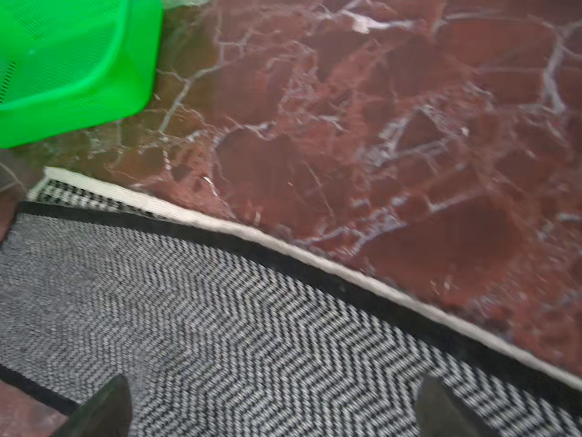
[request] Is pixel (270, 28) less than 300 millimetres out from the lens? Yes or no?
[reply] no
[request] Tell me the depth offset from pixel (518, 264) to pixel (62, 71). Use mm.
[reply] 239 millimetres
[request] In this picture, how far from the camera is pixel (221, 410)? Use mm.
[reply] 270 millimetres
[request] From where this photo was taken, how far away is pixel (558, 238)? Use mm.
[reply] 253 millimetres
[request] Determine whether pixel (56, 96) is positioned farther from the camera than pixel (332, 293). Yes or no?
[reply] yes
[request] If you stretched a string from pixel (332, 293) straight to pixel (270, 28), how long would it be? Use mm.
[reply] 321 millimetres
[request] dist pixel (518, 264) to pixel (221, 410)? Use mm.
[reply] 265 millimetres
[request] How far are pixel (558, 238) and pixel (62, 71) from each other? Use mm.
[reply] 679 millimetres
